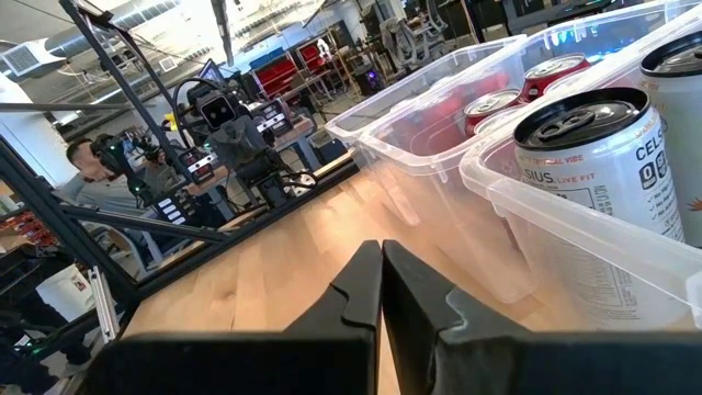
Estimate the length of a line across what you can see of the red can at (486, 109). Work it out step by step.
True span ≈ 6.7 cm
Endpoints: (465, 124), (516, 89)
Span in the image = √((516 − 465)² + (124 − 89)²) = 62 px
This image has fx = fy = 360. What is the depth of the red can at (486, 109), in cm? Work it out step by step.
Depth = focal length × true span / span in the image = 360 × 6.7 / 62 = 38.9 cm
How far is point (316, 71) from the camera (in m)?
4.566
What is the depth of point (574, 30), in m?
0.392
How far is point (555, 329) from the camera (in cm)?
24.9
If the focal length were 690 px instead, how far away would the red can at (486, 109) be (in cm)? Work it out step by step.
Depth = focal length × true span / span in the image = 690 × 6.7 / 62 = 74.6 cm
